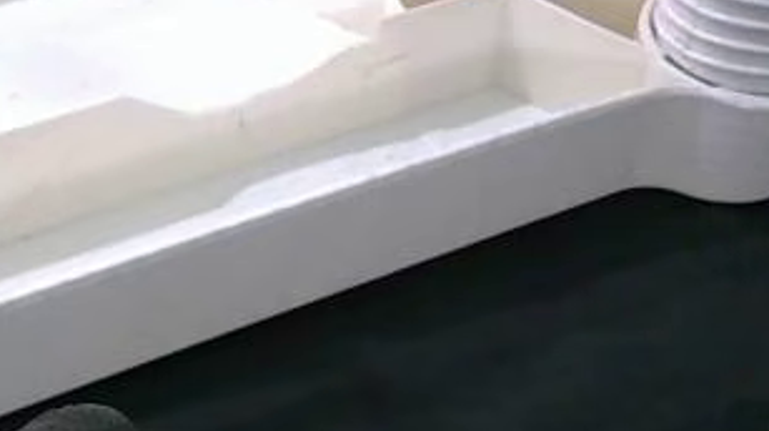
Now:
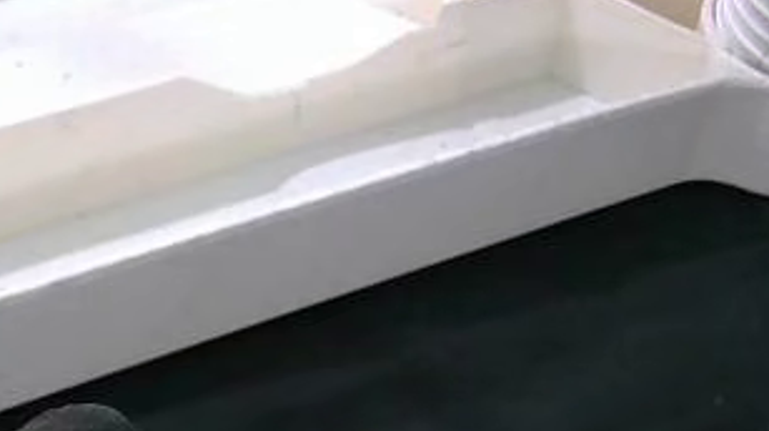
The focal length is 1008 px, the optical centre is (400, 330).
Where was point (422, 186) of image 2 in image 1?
[363, 201]
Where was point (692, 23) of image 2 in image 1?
[631, 33]
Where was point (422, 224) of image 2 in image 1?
[365, 238]
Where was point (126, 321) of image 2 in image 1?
[69, 343]
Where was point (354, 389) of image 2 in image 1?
[301, 405]
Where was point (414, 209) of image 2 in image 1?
[356, 223]
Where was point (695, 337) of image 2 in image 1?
[640, 343]
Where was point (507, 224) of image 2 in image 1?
[451, 235]
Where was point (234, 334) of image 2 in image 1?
[180, 353]
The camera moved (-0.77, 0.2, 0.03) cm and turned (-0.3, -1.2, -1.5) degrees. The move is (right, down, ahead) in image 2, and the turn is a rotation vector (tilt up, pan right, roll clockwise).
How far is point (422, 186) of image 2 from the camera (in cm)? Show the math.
Same point in image 1: (363, 201)
Lens distortion: small
Corrected for the turn = (363, 201) rotated by (0.3, 1.2, 1.5) degrees = (388, 195)
Disparity in x = 388 − 422 = -34 px
Pixels from centre = 388 − 400 = -12 px
Depth = (focal length × move right − pixels from centre × move ahead) / disparity = (1008 × (-0.77) − (-12) × 0.03) / (-34) = (-776.16 − (-0.36)) / (-34) = -775.8 / (-34) = 22.8 cm
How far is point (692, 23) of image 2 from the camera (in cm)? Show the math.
Same point in image 1: (631, 33)
Lens distortion: small
Corrected for the turn = (631, 33) rotated by (0.3, 1.2, 1.5) degrees = (662, 32)
Disparity in x = 662 − 692 = -30 px
Pixels from centre = 662 − 400 = 262 px
Depth = (focal length × move right − pixels from centre × move ahead) / disparity = (1008 × (-0.77) − 262 × 0.03) / (-30) = (-776.16 − 7.86) / (-30) = -784.02 / (-30) = 26.1 cm
